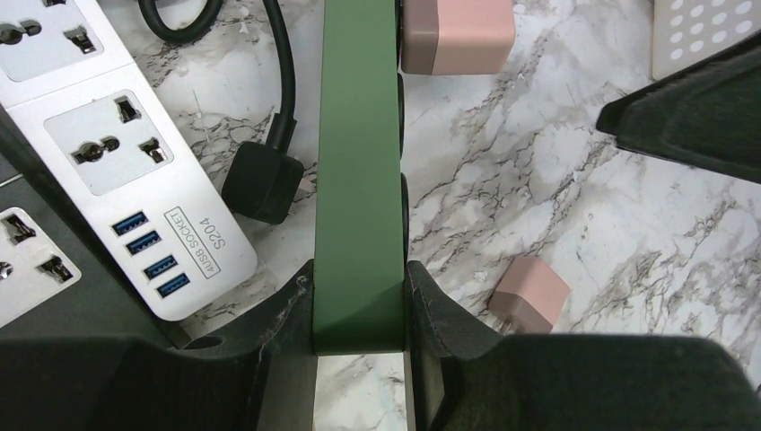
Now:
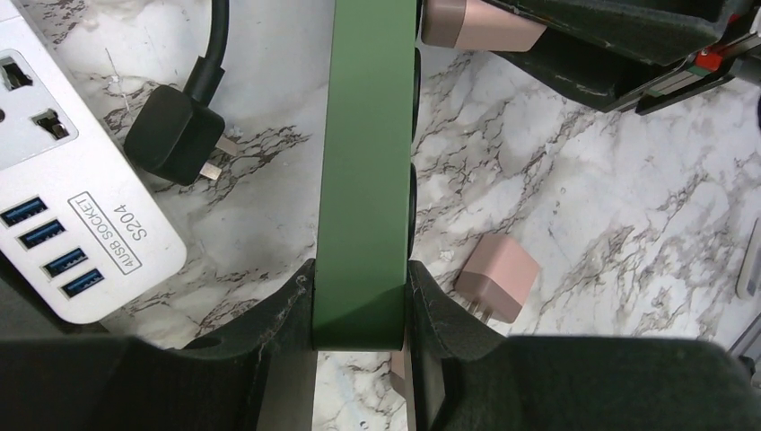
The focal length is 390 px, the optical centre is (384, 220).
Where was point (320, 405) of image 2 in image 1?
[363, 414]
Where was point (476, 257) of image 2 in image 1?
[509, 277]
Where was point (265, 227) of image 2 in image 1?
hidden
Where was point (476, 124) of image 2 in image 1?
[508, 153]
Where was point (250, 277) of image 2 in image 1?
hidden
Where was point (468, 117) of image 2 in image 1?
[501, 147]
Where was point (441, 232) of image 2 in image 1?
[475, 253]
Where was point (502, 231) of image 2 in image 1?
[532, 253]
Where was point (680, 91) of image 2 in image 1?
moved
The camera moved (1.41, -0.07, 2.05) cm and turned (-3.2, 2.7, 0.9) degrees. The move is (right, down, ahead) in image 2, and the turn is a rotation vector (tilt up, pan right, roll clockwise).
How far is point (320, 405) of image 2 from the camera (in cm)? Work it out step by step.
In image 1: (363, 414)
Lens distortion: small
Without the rotation = (363, 414) rotated by (3.2, -2.7, -0.9) degrees = (348, 389)
Parallax in x = 348 - 320 = 28 px
Pixels from centre = 348 - 384 = -36 px
Depth = (focal length · move right - pixels from centre · move ahead) / parallax = (390 · 1.41 - (-36) · 2.05) / 28 = (549.9 - (-73.8)) / 28 = 623.7 / 28 = 22.3 cm
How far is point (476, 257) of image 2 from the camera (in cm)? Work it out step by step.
In image 1: (509, 277)
Lens distortion: small
Without the rotation = (509, 277) rotated by (3.2, -2.7, -0.9) degrees = (489, 252)
Parallax in x = 489 - 476 = 13 px
Pixels from centre = 489 - 384 = 105 px
Depth = (focal length · move right - pixels from centre · move ahead) / parallax = (390 · 1.41 - 105 · 2.05) / 13 = (549.9 - 215.25) / 13 = 334.65 / 13 = 25.7 cm
